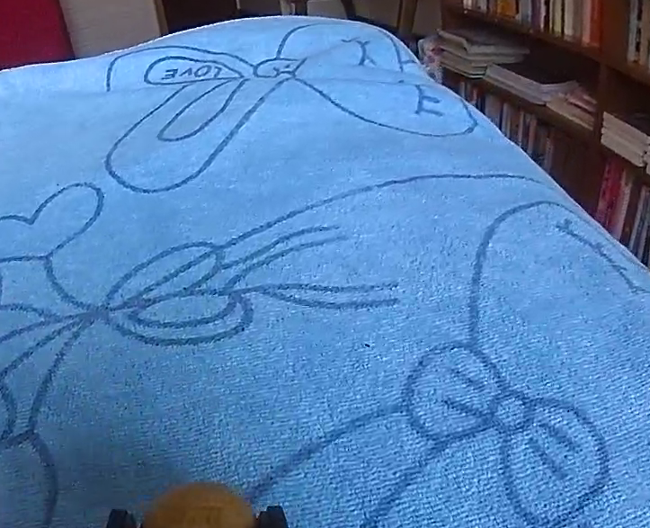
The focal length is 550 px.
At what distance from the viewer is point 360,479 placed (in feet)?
0.484

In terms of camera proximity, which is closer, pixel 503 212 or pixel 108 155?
pixel 503 212

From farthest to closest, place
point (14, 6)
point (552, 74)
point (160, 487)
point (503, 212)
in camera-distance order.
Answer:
point (14, 6) → point (552, 74) → point (503, 212) → point (160, 487)

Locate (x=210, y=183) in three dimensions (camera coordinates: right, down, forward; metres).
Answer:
(-0.058, -0.043, 0.283)

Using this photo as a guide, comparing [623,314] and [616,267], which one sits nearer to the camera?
[623,314]

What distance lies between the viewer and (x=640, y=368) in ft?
0.592

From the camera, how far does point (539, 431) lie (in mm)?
160

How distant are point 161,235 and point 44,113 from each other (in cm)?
24.0

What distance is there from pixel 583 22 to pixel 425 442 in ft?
5.566

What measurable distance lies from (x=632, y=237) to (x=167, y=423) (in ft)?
5.281

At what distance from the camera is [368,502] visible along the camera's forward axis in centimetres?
14.2

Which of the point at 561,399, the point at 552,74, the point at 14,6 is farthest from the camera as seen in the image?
the point at 14,6

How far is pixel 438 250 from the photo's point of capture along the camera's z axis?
23.5cm

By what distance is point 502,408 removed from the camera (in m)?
0.168

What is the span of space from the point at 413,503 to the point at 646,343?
120 millimetres

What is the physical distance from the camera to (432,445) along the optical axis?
15.8 centimetres

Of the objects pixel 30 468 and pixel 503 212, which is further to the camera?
pixel 503 212

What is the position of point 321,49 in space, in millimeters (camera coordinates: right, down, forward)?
(5, -182, 445)

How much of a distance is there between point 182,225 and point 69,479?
5.43 inches

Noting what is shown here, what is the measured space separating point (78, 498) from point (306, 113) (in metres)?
0.265

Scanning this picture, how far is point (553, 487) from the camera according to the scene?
14.4 centimetres

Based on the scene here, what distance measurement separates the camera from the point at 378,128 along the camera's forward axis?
0.335 m

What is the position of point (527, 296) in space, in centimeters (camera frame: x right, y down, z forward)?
(8.1, 0.9, 21.2)
